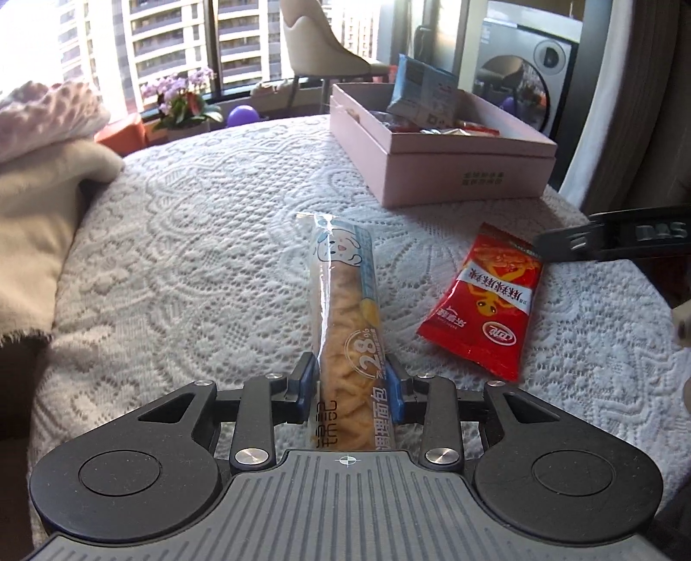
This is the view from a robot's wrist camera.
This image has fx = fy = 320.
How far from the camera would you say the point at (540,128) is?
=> 1256 millimeters
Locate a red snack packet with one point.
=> (483,302)
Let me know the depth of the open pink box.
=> 259 millimeters
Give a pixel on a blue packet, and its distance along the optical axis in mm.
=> (425,91), 348 millimeters
